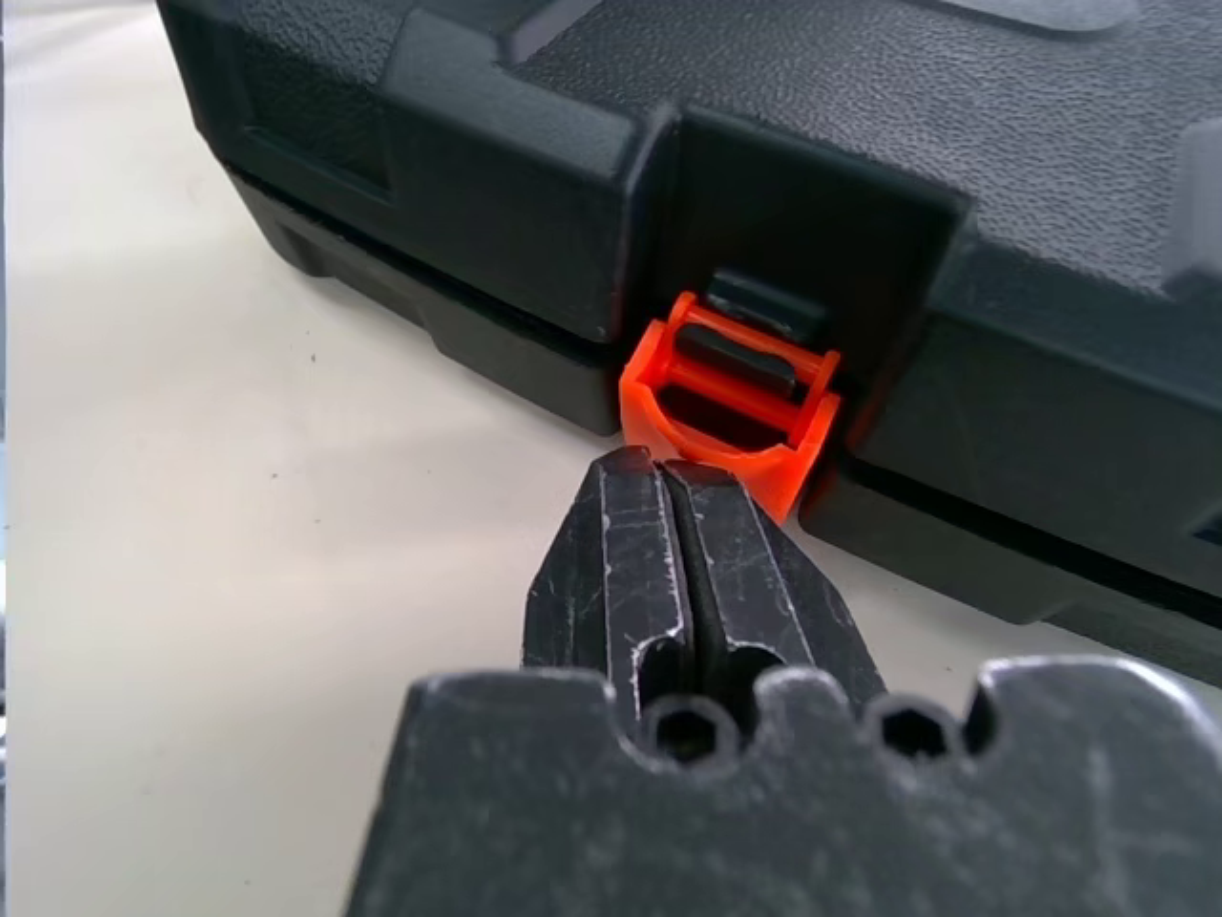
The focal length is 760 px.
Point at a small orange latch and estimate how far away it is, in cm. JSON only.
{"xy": [774, 472], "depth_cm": 10.1}
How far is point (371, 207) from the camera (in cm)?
11.6
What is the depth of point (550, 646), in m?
0.063
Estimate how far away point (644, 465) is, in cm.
9.3
